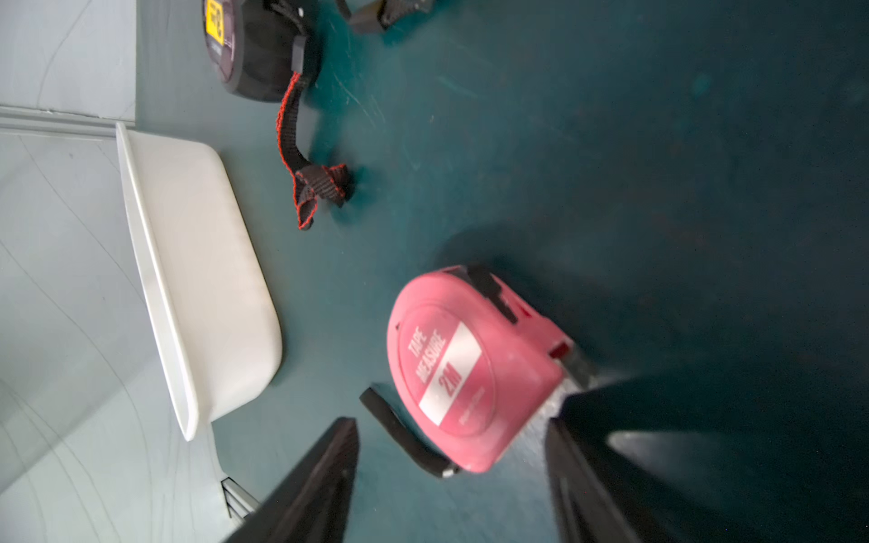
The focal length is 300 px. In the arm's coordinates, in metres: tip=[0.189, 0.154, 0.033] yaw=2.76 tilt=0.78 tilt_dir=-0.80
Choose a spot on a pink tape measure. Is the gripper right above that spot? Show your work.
Pink tape measure: pixel (475, 349)
Where the gripper would land: (444, 438)
Offset right in the picture: about 0.011 m
Offset up in the picture: about 0.031 m
Picture right, in the arm's axes = (cos(yaw), sin(yaw)) = (cos(2.76), sin(2.76)) = (-0.928, 0.372)
Picture up, in the arm's axes = (-sin(yaw), cos(yaw)) = (-0.372, -0.928)
Move = offset right * picture right + offset up * picture up = 0.011 * (-0.928, 0.372) + 0.031 * (-0.372, -0.928) = (-0.022, -0.025) m
Target = tip + move = (0.189, 0.154) + (-0.022, -0.025) = (0.167, 0.129) m
Length of the move = sqrt((-0.022)^2 + (-0.025)^2) = 0.033 m
Lined up (within 0.02 m)? 0.033 >= 0.02, so no
